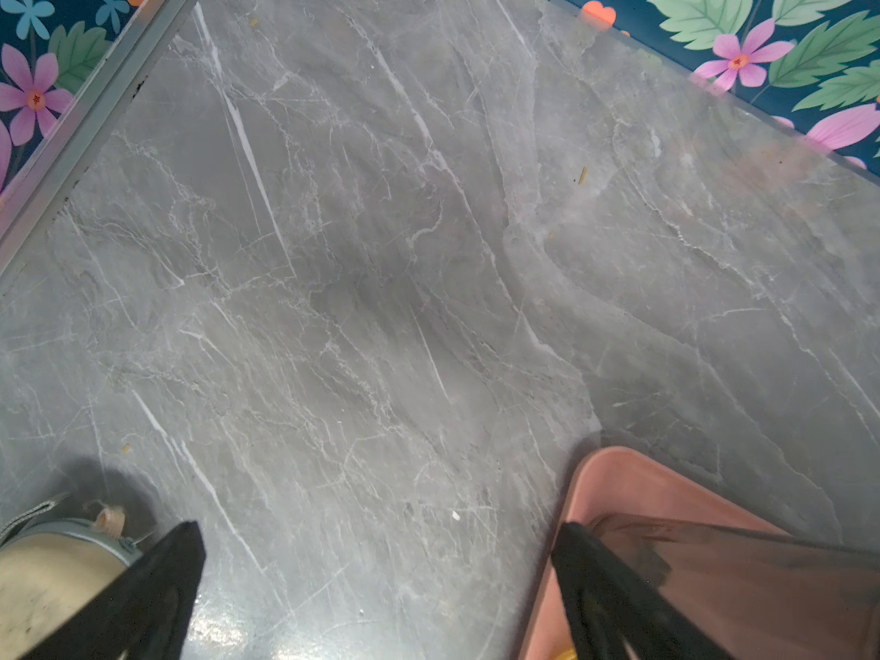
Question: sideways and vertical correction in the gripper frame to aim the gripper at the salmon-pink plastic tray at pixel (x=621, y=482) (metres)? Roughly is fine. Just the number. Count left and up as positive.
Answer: -0.16, -0.11

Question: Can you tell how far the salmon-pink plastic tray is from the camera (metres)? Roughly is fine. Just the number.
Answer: 0.25

